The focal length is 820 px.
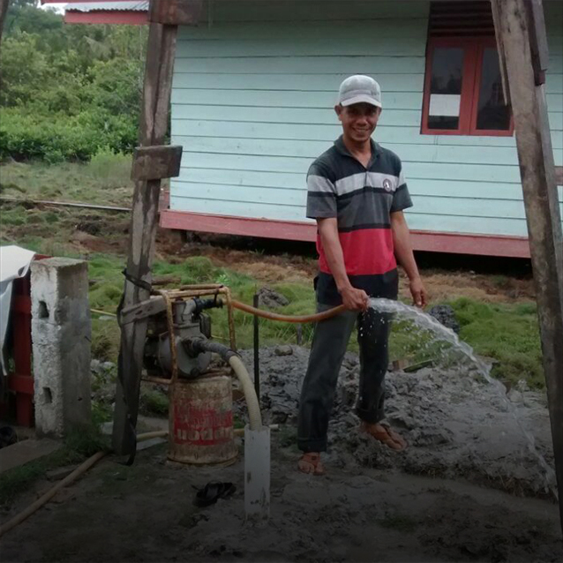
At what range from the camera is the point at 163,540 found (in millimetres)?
3322

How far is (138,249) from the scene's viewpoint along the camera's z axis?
3.94 metres

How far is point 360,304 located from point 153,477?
1306 mm

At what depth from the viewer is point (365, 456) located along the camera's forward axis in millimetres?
4215

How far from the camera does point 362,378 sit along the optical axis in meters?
4.36

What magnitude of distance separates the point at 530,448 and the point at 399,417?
0.74m

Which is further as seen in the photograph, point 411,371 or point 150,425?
point 411,371

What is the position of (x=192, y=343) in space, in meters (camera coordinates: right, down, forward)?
(-0.42, 0.29, 3.89)

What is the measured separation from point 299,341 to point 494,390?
1.70 metres

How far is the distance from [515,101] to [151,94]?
1688 millimetres

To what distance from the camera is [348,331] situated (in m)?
4.00

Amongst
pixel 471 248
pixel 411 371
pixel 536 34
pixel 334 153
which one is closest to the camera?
pixel 536 34

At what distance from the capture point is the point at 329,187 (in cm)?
388

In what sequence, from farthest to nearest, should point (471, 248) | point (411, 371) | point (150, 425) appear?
point (471, 248), point (411, 371), point (150, 425)

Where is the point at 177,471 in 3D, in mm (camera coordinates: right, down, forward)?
(-507, 930, 4020)

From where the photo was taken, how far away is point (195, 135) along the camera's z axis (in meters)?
11.2

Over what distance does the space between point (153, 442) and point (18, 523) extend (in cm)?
107

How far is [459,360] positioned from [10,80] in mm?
27473

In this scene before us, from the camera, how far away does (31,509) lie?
3.56 metres

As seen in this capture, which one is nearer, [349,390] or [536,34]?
[536,34]

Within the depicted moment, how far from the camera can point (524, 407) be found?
16.9 ft

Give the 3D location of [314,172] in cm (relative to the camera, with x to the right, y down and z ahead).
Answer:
(16, -51, 388)

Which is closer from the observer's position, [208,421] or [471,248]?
[208,421]
